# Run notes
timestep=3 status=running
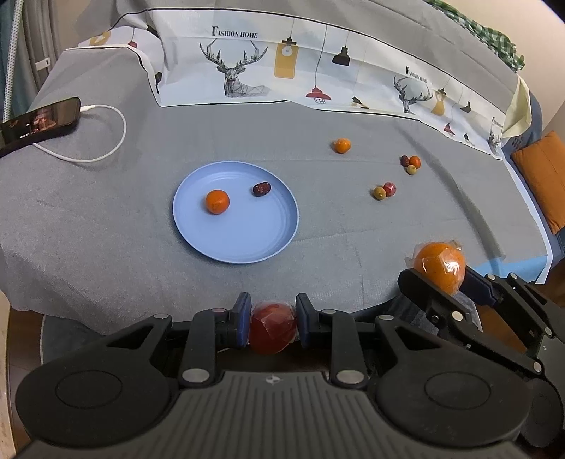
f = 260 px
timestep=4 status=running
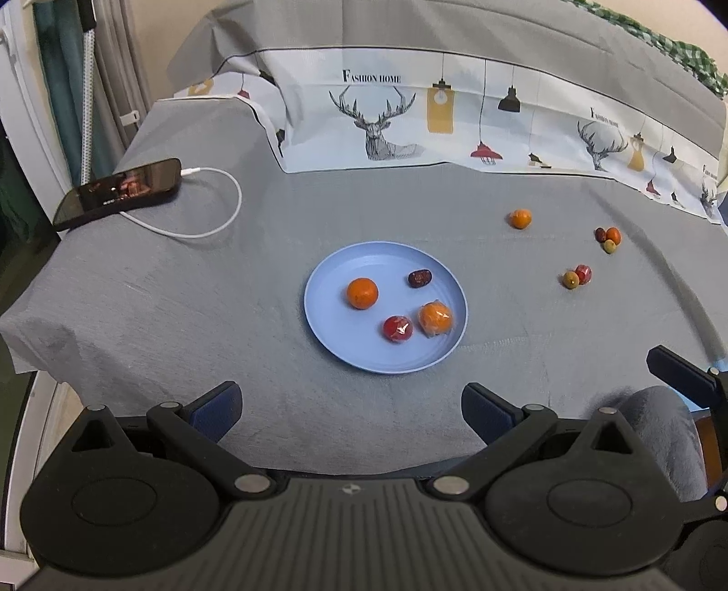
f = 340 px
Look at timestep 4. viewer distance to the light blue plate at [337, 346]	38.3 centimetres
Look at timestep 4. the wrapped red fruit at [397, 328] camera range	37.9 centimetres
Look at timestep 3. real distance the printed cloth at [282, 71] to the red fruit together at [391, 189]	45.9 centimetres
